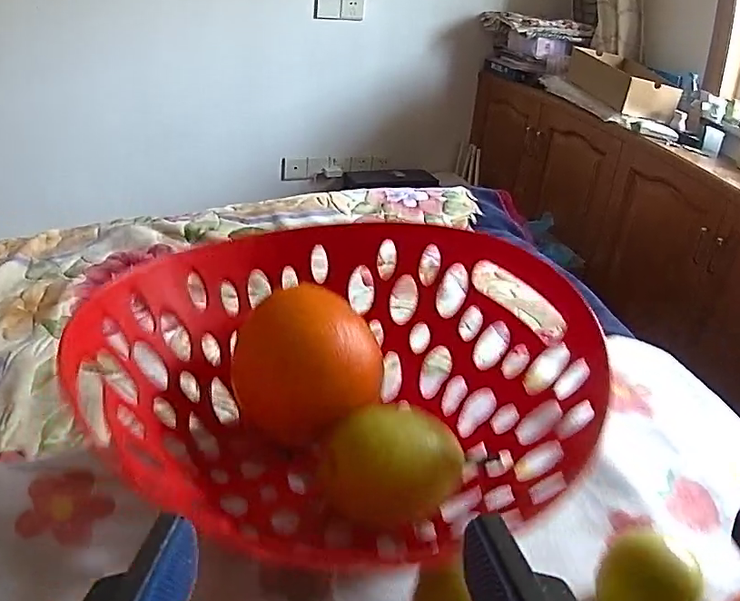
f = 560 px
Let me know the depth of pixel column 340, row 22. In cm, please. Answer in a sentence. It's roughly 174 centimetres from the lens.
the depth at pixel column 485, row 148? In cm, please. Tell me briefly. Close to 208 centimetres.
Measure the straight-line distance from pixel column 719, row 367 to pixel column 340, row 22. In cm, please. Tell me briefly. Straight line: 156 centimetres.
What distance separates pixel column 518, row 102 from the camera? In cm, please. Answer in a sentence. I'd estimate 184 centimetres.
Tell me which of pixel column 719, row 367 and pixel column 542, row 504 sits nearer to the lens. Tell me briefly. Closer: pixel column 542, row 504
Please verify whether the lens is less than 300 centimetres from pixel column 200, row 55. Yes.
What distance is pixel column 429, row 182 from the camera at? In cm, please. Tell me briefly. Approximately 203 centimetres.
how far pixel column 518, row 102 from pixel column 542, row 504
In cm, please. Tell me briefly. Approximately 190 centimetres.
